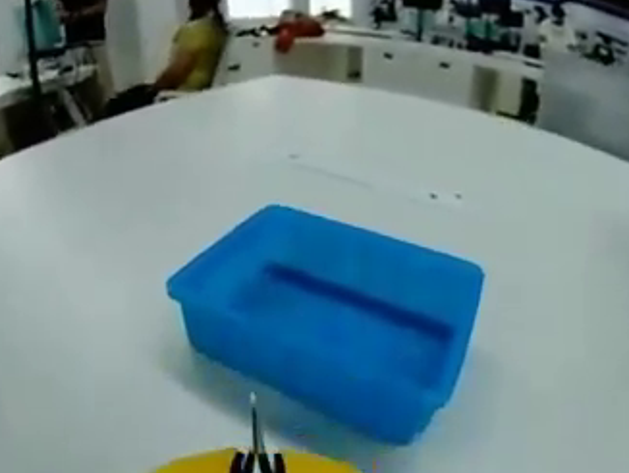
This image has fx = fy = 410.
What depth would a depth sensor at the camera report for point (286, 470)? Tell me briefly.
Relative to the camera, point (286, 470) sits at a depth of 8.6 cm.

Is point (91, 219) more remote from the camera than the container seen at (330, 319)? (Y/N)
Y

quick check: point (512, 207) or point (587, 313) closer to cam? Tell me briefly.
Point (512, 207) and point (587, 313) differ in depth, and the closer of them is point (587, 313).

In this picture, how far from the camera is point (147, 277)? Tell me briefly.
Point (147, 277) appears at a camera distance of 31.2 cm.

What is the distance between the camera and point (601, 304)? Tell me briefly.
The camera sees point (601, 304) at a depth of 30.7 cm.

